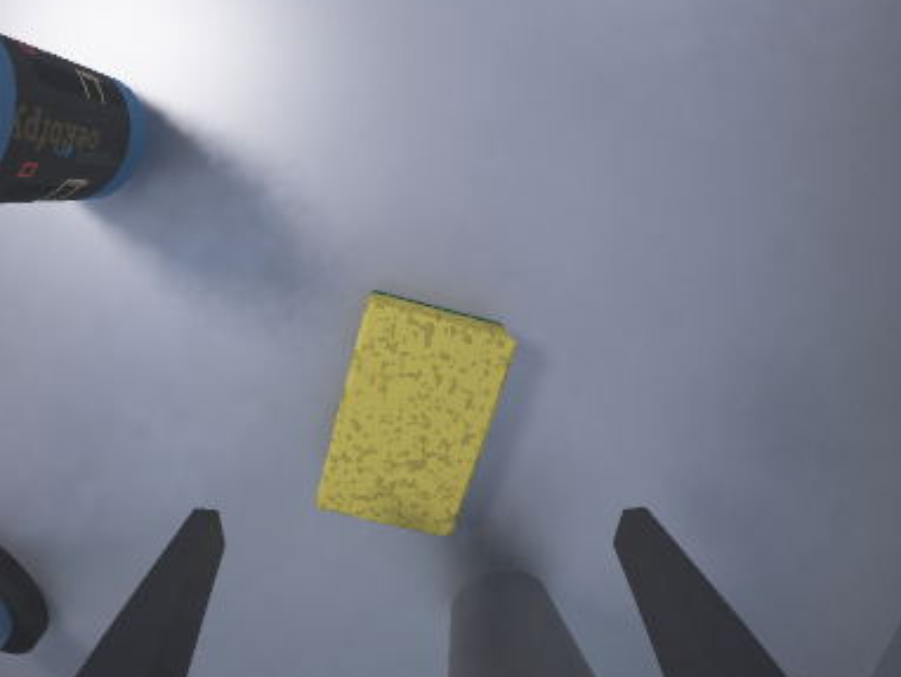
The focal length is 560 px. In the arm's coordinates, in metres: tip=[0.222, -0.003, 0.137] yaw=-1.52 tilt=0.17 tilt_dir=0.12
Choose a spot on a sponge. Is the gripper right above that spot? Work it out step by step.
Sponge: pixel (413, 413)
Spot straight below the gripper: (416, 433)
Gap right in the image: about -0.002 m
Gap up in the image: about 0.008 m
Image right, in the arm's axes = (cos(yaw), sin(yaw)) = (cos(-1.52), sin(-1.52)) = (0.051, -0.999)
Image up, in the arm's axes = (-sin(yaw), cos(yaw)) = (0.999, 0.051)
Move = gap right * image right + gap up * image up = -0.002 * (0.051, -0.999) + 0.008 * (0.999, 0.051) = (0.008, 0.002) m
Goal = tip + move = (0.222, -0.003) + (0.008, 0.002) = (0.230, -0.001) m
Distance to move = sqrt(0.008^2 + 0.002^2) = 0.008 m
Lined up (within 0.02 m)? 0.008 < 0.02, so yes
